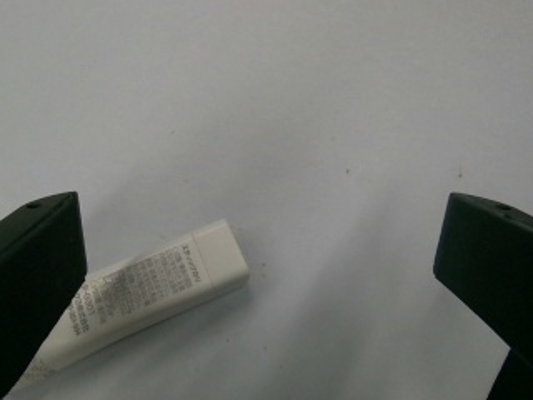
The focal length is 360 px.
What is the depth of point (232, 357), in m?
0.119
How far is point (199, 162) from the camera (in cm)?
14.4
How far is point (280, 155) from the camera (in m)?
0.143
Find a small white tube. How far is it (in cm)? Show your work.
Position in the image: (134, 294)
Opposite edges: (104, 269), (134, 332)
Size in the image = √((134 - 104)² + (332 - 269)²) = 70 px
Actual size ≈ 2.1 cm
Distance from the camera = focal length · actual size / size in the image = 360 · 2.1 / 70 = 10.8 cm
